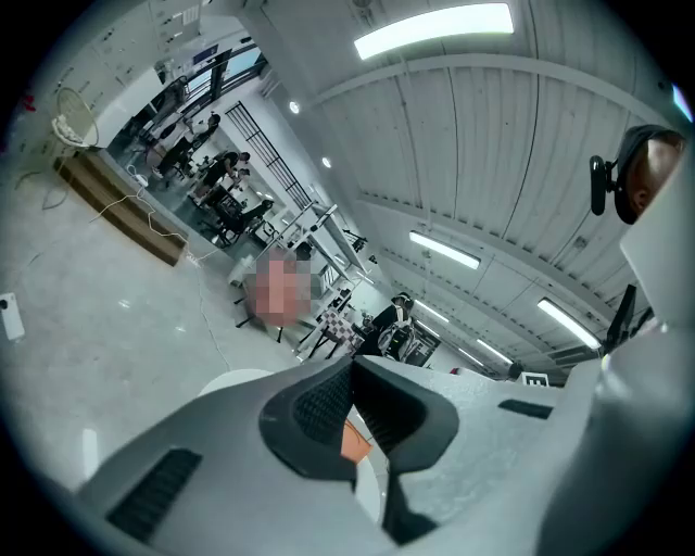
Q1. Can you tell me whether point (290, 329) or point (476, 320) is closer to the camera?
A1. Point (290, 329), I think.

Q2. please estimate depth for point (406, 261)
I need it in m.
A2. About 4.56 m.

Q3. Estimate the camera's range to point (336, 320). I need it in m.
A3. 2.26 m from the camera.

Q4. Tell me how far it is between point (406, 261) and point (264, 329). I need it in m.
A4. Roughly 3.93 m in a straight line.

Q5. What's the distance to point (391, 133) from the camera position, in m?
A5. Point (391, 133) sits about 1.78 m away.

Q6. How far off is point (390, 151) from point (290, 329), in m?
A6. Approximately 3.40 m.

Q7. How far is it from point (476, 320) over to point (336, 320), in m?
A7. ~4.24 m

